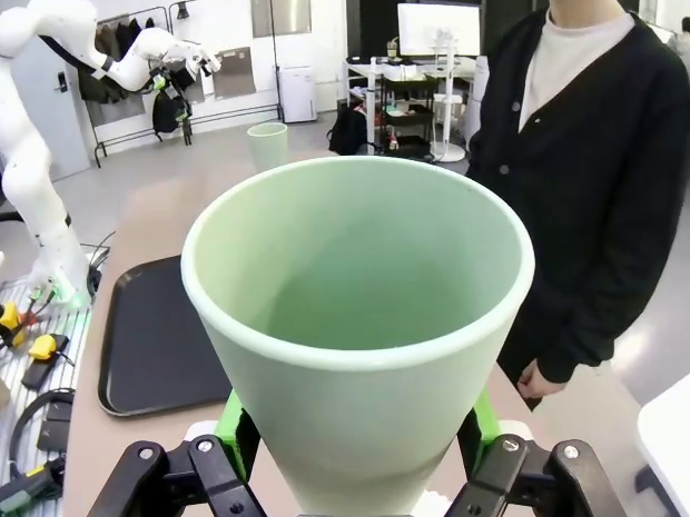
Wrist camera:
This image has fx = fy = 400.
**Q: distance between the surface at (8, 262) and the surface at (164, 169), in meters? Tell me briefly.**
Roughly 1.60 metres in a straight line.

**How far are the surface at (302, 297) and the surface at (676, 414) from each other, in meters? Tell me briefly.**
Approximately 0.60 metres.

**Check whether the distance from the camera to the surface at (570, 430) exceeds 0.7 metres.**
yes

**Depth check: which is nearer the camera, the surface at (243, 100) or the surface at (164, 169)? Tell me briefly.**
The surface at (164, 169) is closest.

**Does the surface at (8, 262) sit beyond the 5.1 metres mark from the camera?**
no

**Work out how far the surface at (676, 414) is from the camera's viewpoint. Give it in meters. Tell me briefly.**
0.41 metres, roughly.

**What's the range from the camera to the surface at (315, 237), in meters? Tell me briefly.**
Depth: 0.12 metres.

